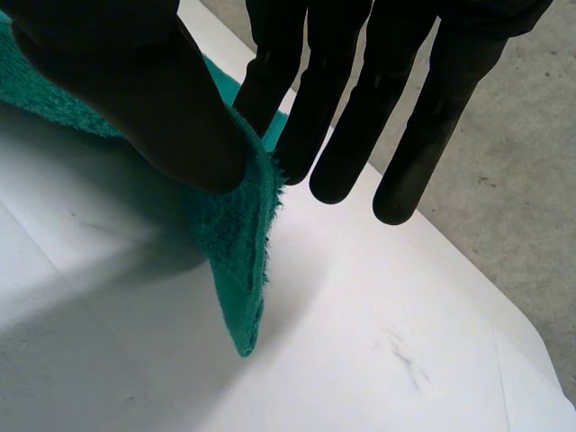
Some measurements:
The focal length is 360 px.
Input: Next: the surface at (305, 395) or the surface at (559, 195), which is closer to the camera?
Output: the surface at (305, 395)
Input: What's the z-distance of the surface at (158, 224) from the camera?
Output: 0.206 meters
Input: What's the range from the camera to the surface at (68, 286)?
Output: 0.150 meters
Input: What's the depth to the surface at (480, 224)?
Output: 0.576 meters
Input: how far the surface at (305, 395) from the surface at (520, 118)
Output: 0.527 meters
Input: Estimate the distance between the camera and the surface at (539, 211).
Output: 0.536 meters
